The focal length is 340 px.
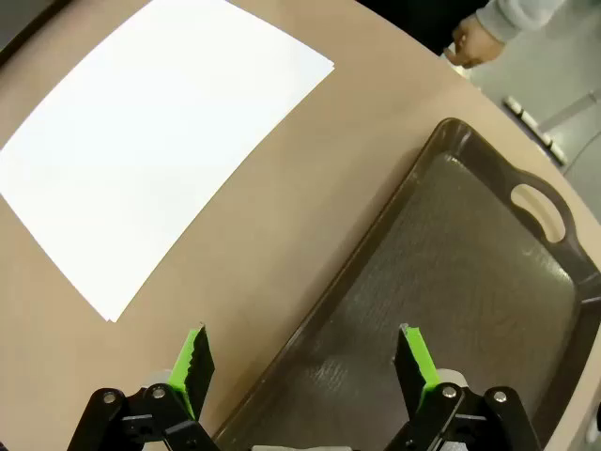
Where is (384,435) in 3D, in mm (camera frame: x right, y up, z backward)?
(66, -160, -235)

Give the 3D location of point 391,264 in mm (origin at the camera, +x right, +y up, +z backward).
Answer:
(69, -22, -260)

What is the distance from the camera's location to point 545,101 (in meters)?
1.561

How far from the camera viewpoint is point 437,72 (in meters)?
0.312

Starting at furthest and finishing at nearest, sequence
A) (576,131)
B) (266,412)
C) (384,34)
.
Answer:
(576,131)
(384,34)
(266,412)

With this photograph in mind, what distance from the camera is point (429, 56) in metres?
0.315

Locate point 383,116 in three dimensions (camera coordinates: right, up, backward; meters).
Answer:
(0.073, 0.108, -0.289)

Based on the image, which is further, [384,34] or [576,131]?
[576,131]

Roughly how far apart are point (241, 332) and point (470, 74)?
179.1 cm

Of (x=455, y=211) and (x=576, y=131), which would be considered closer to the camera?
(x=455, y=211)

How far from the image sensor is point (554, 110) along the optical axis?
1.563m

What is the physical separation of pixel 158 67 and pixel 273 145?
137 mm

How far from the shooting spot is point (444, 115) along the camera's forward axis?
30.2 centimetres

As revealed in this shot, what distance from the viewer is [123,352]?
8.79 inches

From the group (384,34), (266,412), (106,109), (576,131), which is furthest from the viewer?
(576,131)

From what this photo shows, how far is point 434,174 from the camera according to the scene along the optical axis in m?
0.280

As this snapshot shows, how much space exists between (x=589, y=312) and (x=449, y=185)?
235 mm

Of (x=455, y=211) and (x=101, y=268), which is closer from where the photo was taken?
(x=101, y=268)

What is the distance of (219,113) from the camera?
267mm

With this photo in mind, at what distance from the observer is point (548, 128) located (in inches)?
57.87

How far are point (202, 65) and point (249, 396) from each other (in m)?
0.277

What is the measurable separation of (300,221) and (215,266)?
0.241 feet

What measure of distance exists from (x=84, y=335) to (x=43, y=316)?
0.044 m
